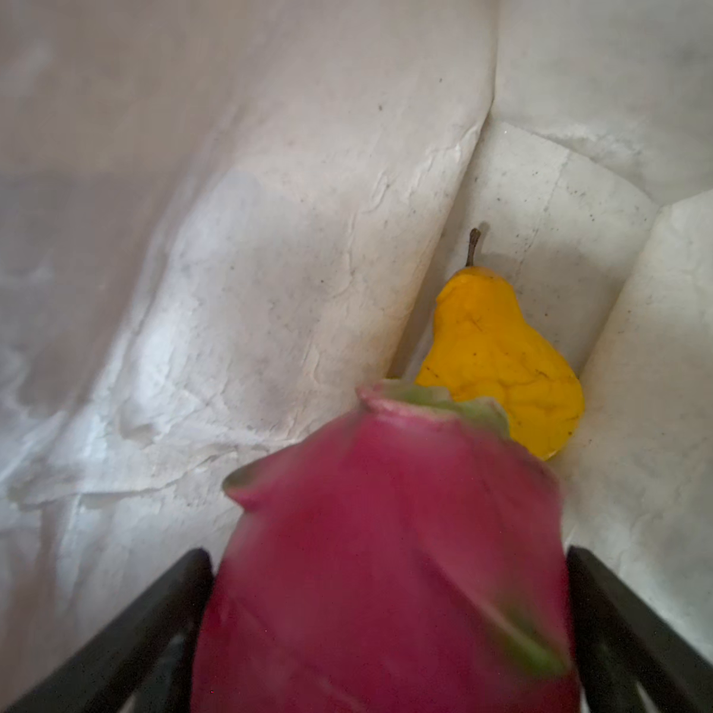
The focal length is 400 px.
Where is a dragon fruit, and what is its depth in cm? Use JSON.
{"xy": [390, 595], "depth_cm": 6.7}
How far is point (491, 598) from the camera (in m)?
0.069
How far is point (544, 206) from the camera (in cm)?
18.0
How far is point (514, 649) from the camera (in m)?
0.066
